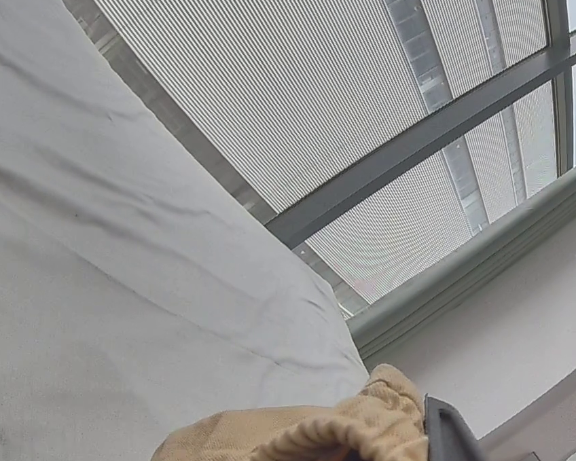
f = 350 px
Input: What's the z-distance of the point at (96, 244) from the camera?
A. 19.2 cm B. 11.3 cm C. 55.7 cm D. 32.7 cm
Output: C
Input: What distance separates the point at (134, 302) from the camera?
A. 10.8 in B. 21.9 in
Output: B
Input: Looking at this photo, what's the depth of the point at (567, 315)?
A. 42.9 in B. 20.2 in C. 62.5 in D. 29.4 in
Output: C
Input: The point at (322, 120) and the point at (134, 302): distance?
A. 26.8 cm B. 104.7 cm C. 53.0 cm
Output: B
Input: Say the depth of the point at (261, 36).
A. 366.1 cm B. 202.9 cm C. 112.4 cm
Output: C
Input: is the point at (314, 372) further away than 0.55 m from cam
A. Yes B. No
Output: A
